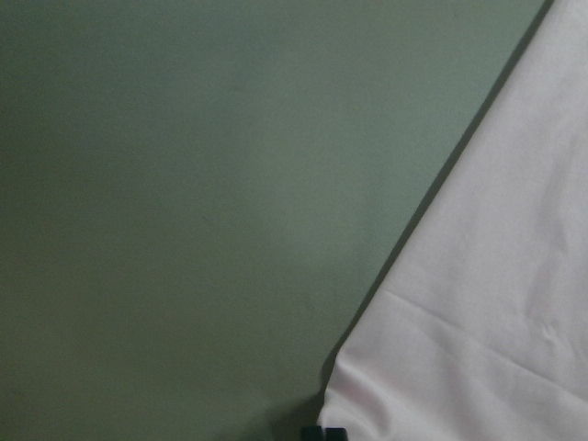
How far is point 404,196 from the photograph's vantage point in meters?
0.209

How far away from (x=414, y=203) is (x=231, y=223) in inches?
3.51

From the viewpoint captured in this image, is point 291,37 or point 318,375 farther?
point 291,37

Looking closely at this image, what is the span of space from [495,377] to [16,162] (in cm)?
24.2

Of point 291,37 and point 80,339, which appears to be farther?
point 291,37

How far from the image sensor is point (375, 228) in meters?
0.205

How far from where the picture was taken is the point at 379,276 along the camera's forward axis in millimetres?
201

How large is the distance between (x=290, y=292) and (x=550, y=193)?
0.456 feet

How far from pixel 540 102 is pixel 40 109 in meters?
0.250

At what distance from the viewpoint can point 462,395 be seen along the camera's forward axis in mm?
193

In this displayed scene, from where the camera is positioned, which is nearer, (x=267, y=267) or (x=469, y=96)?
(x=267, y=267)

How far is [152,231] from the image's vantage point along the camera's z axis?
7.78 inches

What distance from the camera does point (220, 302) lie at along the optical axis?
194 mm

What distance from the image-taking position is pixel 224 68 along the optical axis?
8.40 inches

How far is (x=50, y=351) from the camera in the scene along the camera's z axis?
0.609 feet

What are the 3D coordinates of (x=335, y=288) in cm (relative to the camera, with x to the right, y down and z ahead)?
(1.9, 3.0, 19.9)

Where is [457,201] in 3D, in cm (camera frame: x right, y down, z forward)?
(8.0, -1.0, 20.9)

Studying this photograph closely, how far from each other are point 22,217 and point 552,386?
25.5 centimetres

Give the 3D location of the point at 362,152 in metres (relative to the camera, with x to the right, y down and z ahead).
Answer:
(0.034, -0.035, 0.211)

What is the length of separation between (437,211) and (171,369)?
0.144 metres

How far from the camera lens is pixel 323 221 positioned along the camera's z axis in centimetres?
20.4
